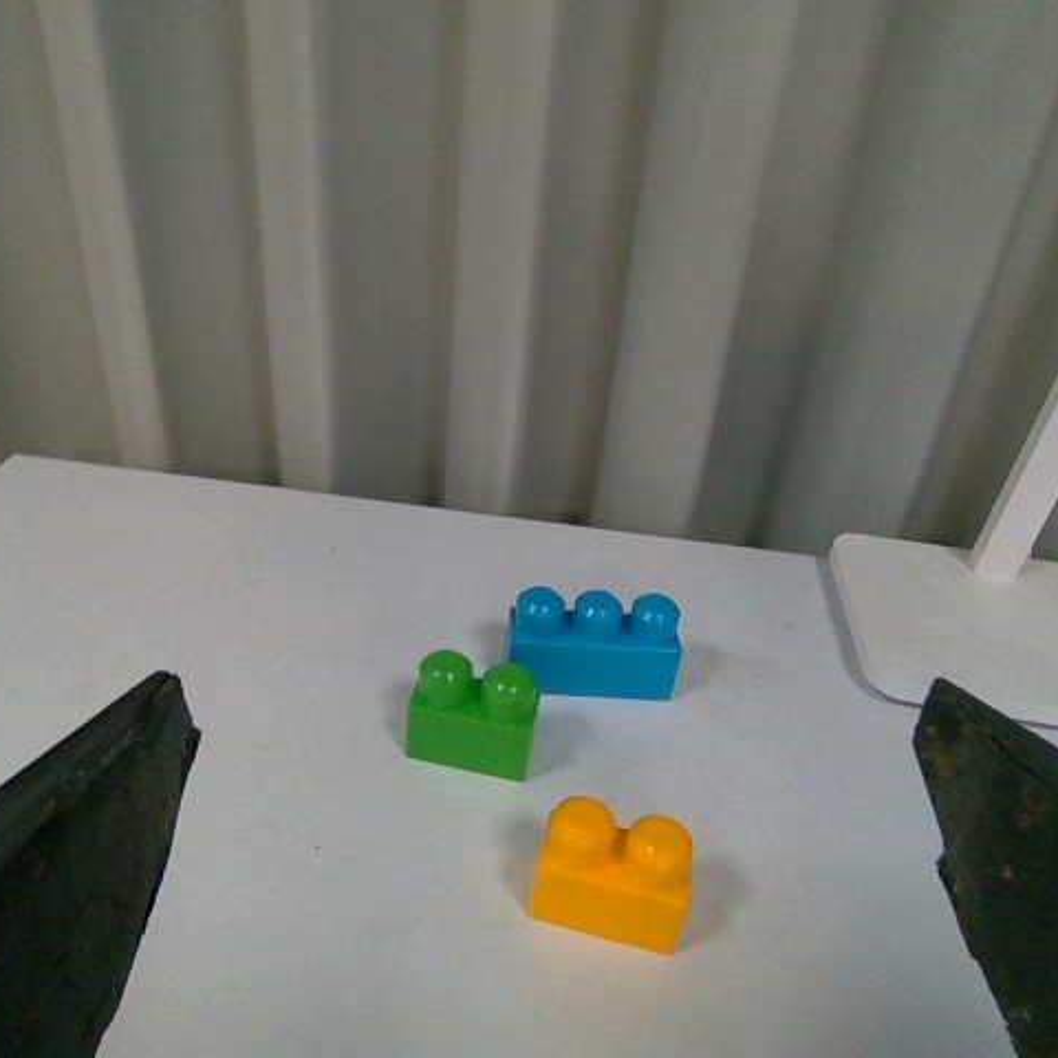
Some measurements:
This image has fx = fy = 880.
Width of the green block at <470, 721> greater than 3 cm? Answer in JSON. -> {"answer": true}
